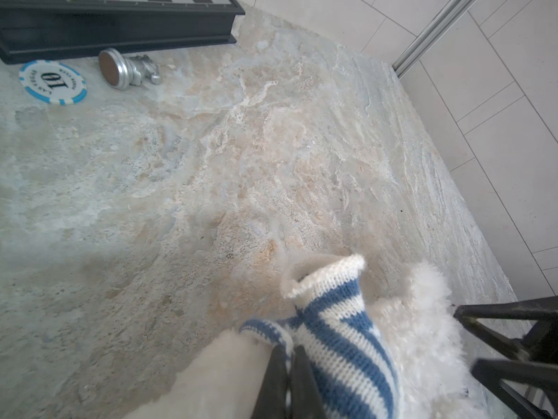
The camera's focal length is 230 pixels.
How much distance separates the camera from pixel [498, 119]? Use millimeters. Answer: 532 millimeters.
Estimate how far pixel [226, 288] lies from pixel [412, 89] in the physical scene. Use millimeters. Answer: 750 millimeters.
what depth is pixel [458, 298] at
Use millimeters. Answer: 368 millimeters.
